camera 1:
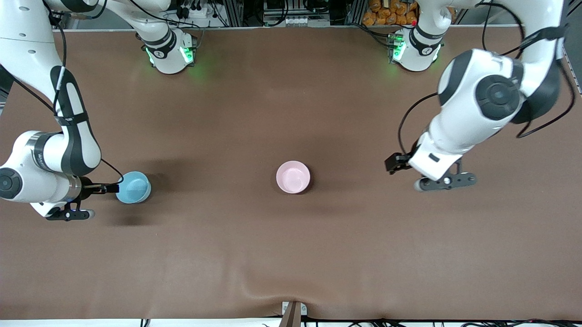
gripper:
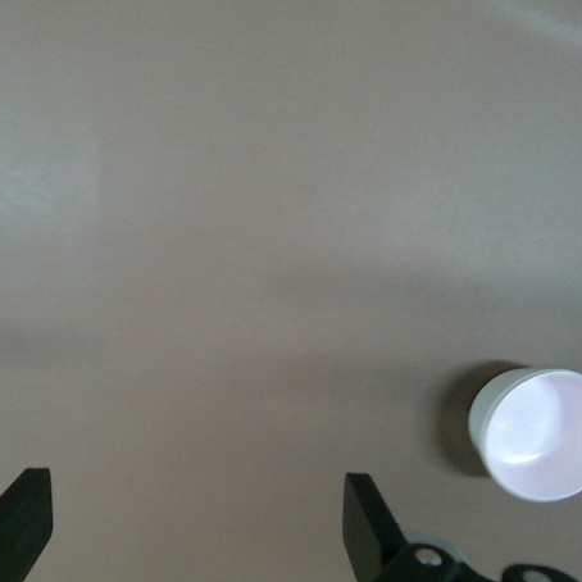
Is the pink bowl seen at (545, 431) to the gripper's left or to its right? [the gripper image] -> right
